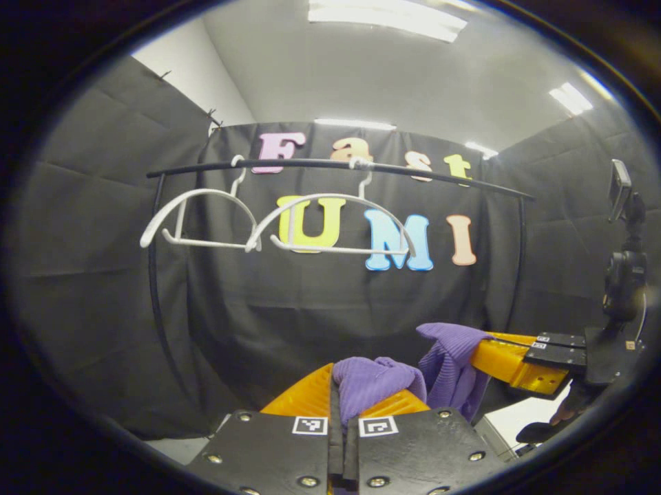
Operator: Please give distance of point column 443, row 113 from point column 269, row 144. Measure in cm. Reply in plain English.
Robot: Around 213.5 cm.
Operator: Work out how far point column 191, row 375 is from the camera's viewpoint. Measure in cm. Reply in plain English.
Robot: The camera is 79.2 cm from point column 191, row 375.
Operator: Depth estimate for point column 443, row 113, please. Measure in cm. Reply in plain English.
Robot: It's roughly 187.8 cm from the lens.
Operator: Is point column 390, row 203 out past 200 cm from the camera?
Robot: No
